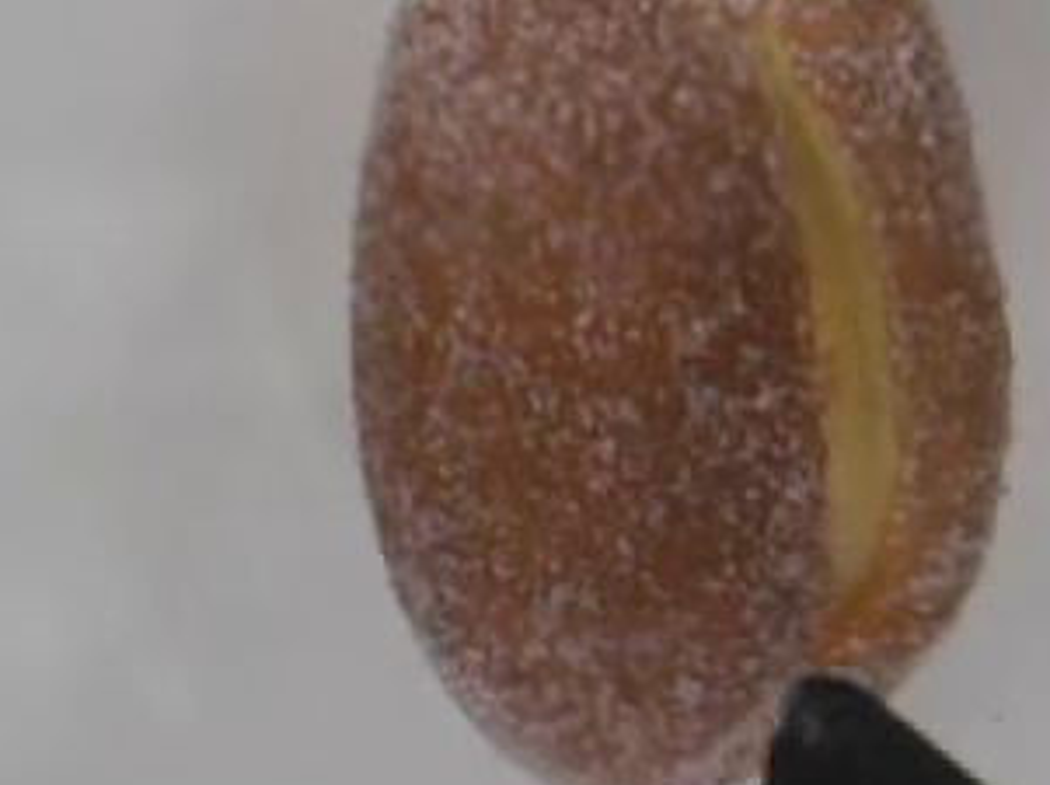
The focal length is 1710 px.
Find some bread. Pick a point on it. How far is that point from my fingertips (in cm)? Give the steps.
Where the fingertips would meet: at (318, 738), depth ≈ 12.1 cm
Bread: at (678, 252), depth ≈ 14.6 cm
Forward = object depth - fingertip depth = 14.6 - 12.1 = 2.5 cm
Right of the fingertips ≈ 3.0 cm
Down from the fingertips ≈ -3.6 cm
Straight-line distance = √(forward² + right² + down²) = √(2.5² + 3.0² + (-3.6)²) = 5.3 cm
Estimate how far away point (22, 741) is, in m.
0.24
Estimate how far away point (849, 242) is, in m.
0.15
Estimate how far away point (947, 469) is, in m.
0.15
